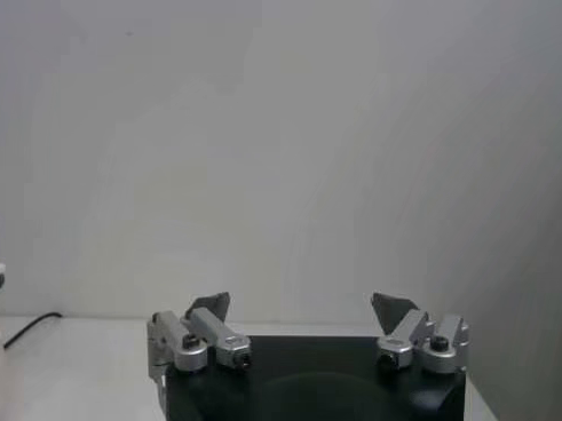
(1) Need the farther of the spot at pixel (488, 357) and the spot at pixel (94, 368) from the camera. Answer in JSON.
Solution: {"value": "spot at pixel (488, 357)"}
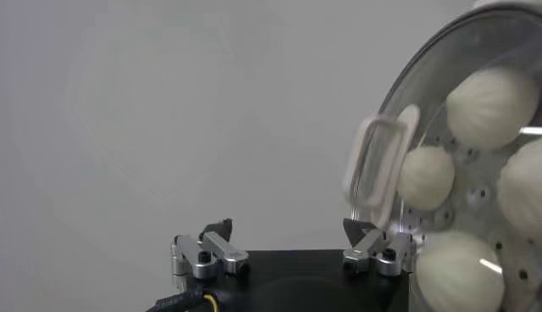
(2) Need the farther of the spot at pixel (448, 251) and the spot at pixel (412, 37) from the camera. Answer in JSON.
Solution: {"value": "spot at pixel (412, 37)"}
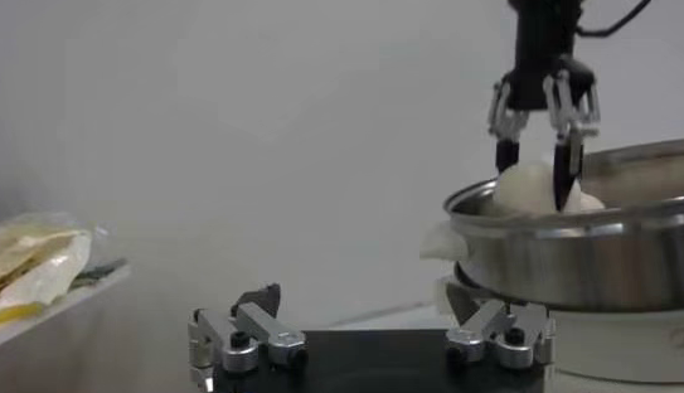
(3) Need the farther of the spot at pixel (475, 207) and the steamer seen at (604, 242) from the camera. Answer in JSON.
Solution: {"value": "spot at pixel (475, 207)"}
